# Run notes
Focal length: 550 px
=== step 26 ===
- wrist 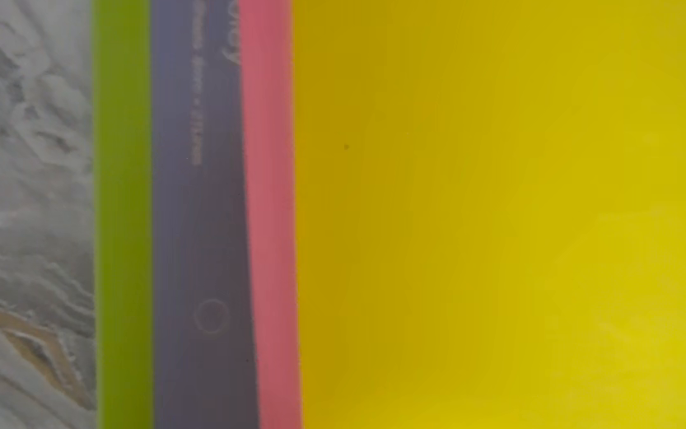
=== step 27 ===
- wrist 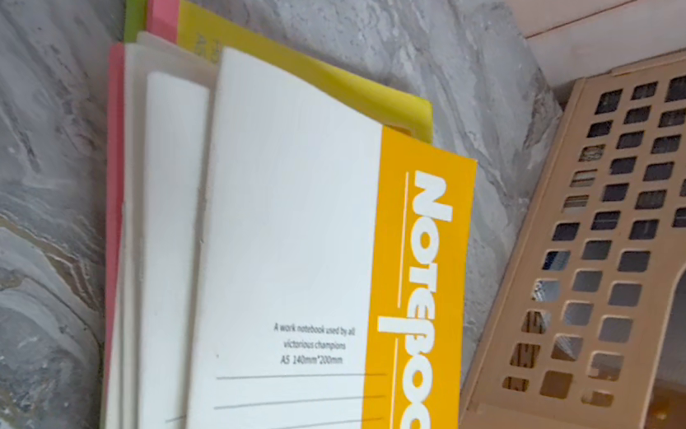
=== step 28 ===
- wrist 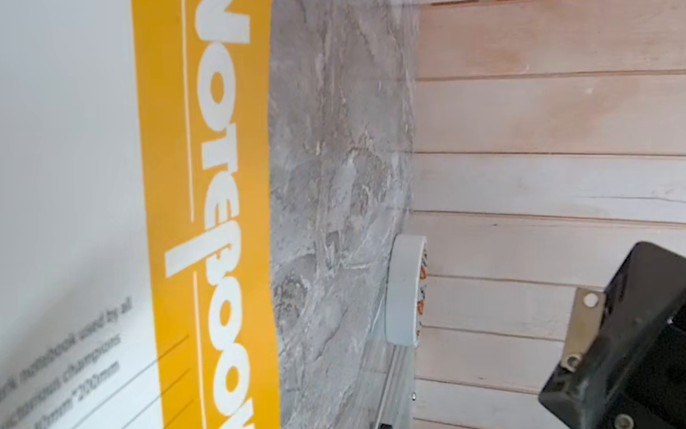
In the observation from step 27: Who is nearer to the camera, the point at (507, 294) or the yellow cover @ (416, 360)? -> the yellow cover @ (416, 360)
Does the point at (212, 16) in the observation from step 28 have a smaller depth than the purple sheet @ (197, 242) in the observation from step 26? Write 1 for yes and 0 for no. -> 0
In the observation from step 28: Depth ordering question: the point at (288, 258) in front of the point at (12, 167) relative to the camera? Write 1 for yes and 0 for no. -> 0
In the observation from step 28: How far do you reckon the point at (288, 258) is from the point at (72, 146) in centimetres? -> approx. 12.0 cm
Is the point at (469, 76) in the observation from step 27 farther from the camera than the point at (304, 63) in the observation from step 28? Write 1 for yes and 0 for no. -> 1
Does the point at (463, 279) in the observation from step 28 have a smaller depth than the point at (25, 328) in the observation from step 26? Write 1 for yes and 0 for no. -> 0
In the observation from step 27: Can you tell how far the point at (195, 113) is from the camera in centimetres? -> approx. 15.7 cm
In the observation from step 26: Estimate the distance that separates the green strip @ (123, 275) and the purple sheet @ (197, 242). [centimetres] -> approx. 1.6 cm
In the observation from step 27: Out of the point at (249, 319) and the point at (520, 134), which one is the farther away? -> the point at (520, 134)
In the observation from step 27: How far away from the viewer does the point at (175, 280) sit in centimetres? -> approx. 14.9 cm
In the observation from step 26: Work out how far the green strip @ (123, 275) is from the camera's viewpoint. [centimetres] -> approx. 10.6 cm
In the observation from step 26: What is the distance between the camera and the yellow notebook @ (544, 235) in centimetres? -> approx. 12.5 cm
